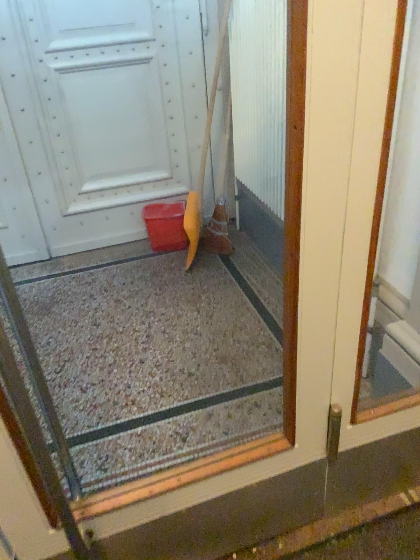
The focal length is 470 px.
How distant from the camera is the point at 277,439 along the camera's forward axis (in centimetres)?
126

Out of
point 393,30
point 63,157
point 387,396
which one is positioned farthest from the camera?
point 63,157

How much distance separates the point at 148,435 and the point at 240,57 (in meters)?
1.93

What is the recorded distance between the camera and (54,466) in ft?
4.19

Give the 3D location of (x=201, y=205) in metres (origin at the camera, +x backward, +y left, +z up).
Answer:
(-3.35, 0.06, 0.49)

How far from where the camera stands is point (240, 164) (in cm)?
289

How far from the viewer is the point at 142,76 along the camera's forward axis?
2.86 metres

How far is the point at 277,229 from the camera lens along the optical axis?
266 centimetres

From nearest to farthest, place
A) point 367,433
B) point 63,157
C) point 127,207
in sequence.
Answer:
point 367,433, point 63,157, point 127,207

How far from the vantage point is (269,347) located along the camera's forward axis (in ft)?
7.32

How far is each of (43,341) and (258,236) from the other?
1.44 metres

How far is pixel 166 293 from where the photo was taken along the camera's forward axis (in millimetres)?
2729

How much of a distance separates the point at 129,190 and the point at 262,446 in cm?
224

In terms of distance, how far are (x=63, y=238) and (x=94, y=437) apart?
1.56m

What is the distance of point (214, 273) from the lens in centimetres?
290

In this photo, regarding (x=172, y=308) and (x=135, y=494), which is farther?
(x=172, y=308)

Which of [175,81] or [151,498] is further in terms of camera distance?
[175,81]

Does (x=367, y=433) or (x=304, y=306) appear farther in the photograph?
(x=367, y=433)

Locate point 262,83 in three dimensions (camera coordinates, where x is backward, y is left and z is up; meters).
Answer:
(-2.38, -0.27, 0.98)

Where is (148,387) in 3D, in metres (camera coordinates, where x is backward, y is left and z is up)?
(-2.07, 0.27, -0.50)

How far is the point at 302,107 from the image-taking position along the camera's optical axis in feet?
2.60

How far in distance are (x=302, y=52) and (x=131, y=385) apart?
1.66m

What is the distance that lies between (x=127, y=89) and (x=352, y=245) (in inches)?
91.4
